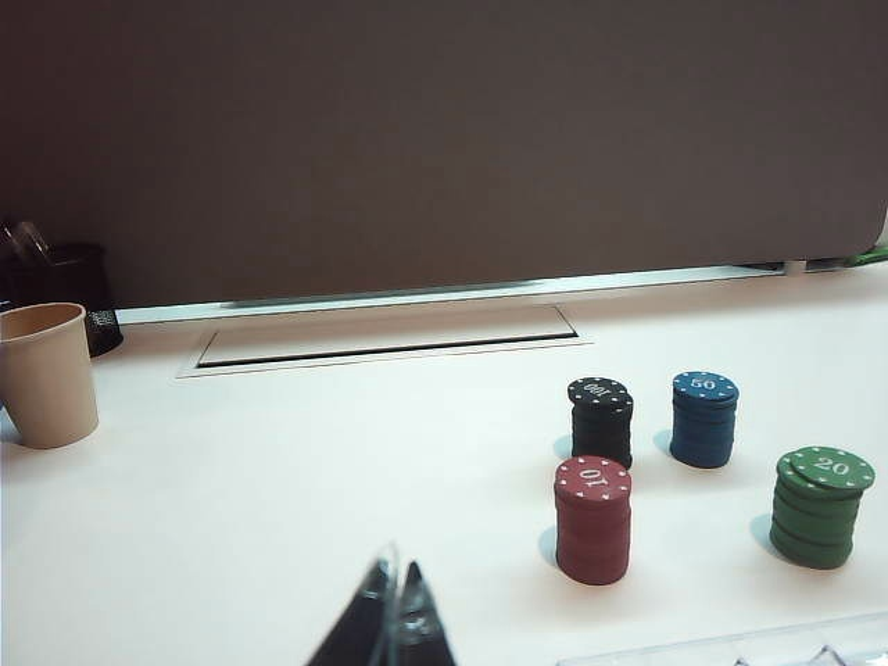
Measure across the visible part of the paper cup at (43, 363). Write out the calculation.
Physical span ≈ 11.3 cm
Edge pixels: (37, 306), (53, 448)
Span in the image = √((53 − 37)² + (448 − 306)²) = 143 px
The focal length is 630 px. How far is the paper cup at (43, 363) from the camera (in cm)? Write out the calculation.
Depth = focal length × physical span ÷ span in the image = 630 × 11.3 ÷ 143 = 49.8 cm
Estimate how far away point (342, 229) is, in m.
0.684
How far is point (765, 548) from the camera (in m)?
0.349
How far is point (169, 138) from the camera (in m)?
0.626
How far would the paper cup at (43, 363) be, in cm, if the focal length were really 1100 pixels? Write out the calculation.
Depth = focal length × physical span ÷ span in the image = 1100 × 11.3 ÷ 143 = 86.9 cm
